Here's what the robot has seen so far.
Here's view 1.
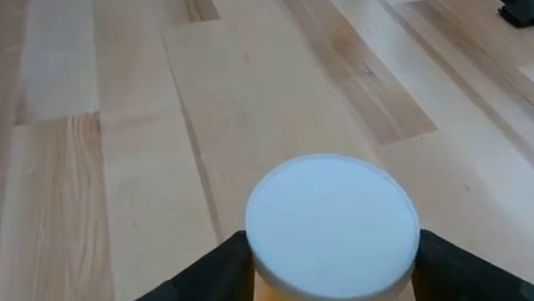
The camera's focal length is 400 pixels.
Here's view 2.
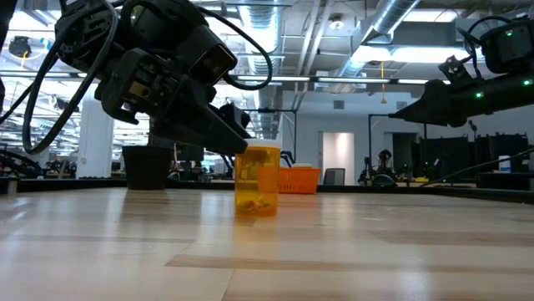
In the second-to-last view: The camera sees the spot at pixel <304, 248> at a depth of 0.09 m.
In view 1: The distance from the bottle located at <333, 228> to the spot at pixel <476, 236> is 0.11 m.
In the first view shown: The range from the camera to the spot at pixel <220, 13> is 0.31 m.
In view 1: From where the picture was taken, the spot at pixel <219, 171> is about 0.20 m away.
